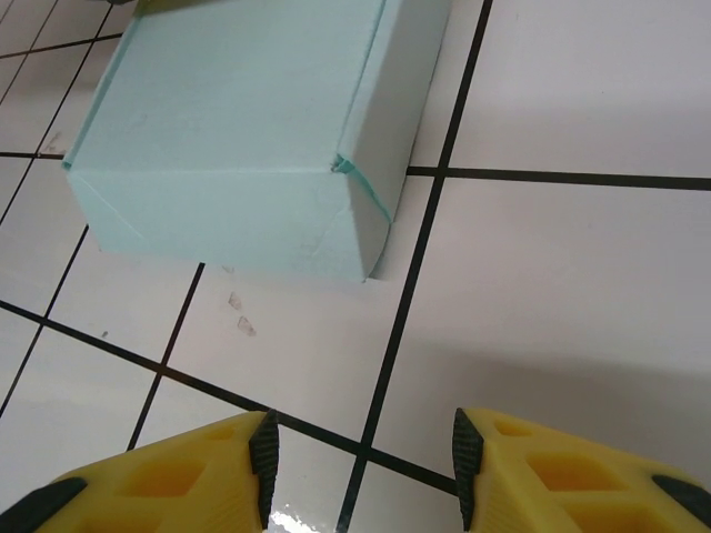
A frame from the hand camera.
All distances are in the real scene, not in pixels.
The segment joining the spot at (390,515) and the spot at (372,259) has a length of 0.081 m.
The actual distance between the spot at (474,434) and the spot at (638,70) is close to 0.134 m.
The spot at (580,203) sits 0.135 m from the camera.
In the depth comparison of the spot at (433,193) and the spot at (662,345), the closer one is the spot at (662,345).
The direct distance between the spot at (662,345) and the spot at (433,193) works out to 0.084 m.
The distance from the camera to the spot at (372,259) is 0.154 m.
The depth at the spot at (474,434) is 0.078 m.
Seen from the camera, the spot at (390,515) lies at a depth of 0.128 m.
